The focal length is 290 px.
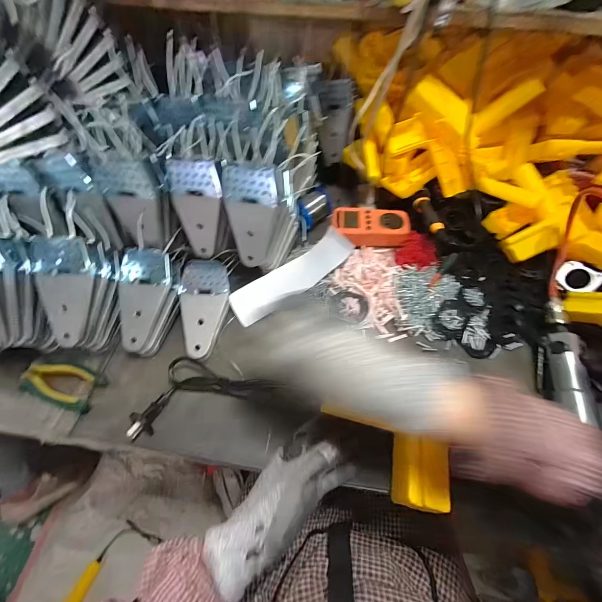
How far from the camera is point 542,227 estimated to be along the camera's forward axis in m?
0.466

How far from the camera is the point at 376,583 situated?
385 mm

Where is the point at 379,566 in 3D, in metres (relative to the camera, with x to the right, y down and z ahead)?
(0.110, 0.373, 0.413)

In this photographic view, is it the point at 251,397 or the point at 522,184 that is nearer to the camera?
the point at 251,397

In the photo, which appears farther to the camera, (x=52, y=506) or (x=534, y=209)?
(x=52, y=506)

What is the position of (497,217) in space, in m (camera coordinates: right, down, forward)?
(0.331, -0.142, 0.494)

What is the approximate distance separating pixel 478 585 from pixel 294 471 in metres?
1.056

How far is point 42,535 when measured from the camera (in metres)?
0.894

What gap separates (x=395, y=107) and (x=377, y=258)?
31.8cm

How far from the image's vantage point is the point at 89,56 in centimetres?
40.7

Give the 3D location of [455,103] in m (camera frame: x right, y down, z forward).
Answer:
(0.228, -0.291, 0.433)

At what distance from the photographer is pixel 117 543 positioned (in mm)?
919

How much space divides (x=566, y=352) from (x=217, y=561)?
471mm

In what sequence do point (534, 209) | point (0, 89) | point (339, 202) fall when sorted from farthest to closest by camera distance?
point (339, 202) → point (534, 209) → point (0, 89)

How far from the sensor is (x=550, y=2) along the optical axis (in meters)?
0.352

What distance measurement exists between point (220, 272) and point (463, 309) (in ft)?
1.238

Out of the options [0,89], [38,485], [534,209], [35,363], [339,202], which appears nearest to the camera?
[0,89]

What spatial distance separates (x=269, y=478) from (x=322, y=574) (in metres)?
0.248

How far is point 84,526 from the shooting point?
35.92 inches

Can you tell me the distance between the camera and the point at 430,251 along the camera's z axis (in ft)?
1.620

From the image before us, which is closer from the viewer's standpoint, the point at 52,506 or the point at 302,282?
the point at 302,282

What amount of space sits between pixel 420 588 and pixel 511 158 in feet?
2.320

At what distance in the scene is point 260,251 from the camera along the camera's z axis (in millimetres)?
428
